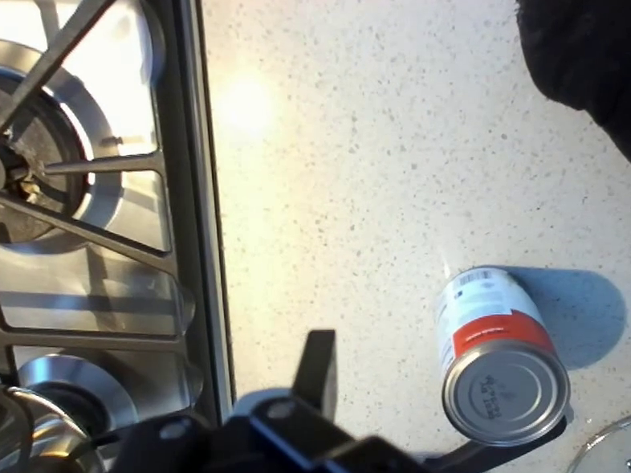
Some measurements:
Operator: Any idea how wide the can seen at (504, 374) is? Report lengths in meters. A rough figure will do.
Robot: 0.07 m.
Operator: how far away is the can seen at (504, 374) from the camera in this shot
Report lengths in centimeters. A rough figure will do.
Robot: 34 cm.
